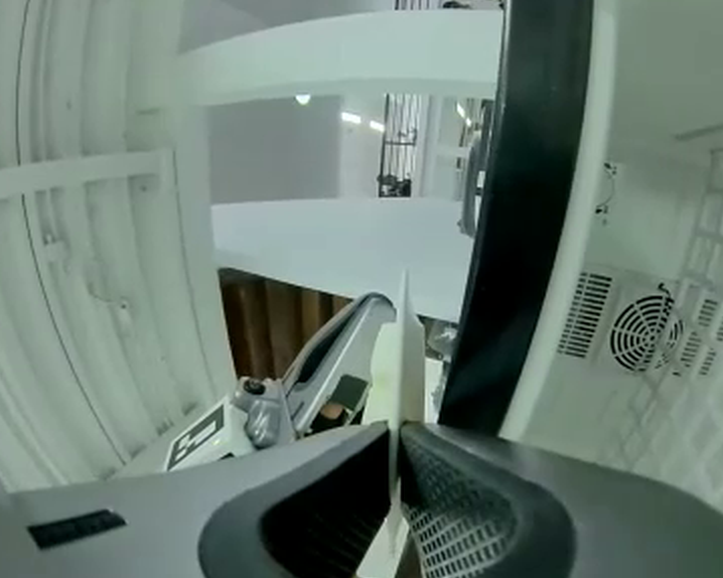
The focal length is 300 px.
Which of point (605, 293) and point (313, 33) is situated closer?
point (605, 293)

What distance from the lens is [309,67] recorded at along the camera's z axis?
1.307m

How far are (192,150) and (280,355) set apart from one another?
104.37 inches

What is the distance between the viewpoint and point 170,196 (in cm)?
221.2

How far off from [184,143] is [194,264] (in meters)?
1.029

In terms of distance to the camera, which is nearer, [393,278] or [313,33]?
[313,33]

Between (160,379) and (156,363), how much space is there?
0.199 meters

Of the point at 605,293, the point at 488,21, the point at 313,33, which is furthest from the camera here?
the point at 313,33

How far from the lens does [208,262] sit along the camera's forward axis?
8.816 feet

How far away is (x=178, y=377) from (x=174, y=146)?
7.703 ft

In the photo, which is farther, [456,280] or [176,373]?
[176,373]

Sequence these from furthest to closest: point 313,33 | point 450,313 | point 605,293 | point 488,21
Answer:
point 450,313, point 313,33, point 488,21, point 605,293

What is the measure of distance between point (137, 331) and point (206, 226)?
1.196 meters

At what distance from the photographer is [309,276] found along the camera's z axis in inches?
94.02

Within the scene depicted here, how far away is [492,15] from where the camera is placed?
85.1cm

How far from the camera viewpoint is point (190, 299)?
8.508 feet

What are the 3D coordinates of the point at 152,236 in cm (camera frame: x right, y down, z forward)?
(-185.5, -44.0, 241.2)

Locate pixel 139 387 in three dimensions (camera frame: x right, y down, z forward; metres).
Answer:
(-2.216, 0.991, 2.657)

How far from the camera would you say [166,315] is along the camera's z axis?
8.917ft

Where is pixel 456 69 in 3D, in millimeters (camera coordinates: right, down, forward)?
(369, -892, 1020)

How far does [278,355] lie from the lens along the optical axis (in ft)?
12.828

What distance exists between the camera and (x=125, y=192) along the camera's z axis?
217.7 cm

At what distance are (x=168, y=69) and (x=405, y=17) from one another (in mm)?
1852
